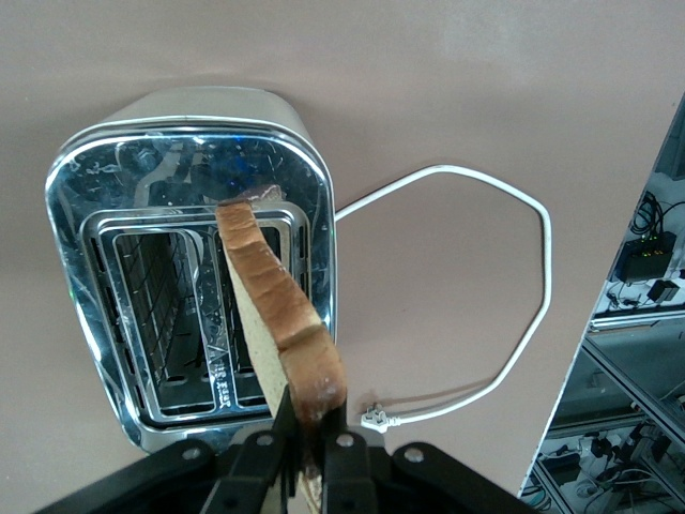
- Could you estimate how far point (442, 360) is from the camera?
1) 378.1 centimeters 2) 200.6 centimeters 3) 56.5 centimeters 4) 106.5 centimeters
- 3
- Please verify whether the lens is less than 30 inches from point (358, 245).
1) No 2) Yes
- 2
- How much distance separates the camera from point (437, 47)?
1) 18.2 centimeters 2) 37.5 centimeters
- 2
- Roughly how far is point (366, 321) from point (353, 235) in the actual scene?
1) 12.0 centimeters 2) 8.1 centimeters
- 1
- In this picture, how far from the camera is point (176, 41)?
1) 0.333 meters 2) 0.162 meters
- 1
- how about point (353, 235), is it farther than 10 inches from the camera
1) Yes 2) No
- 1
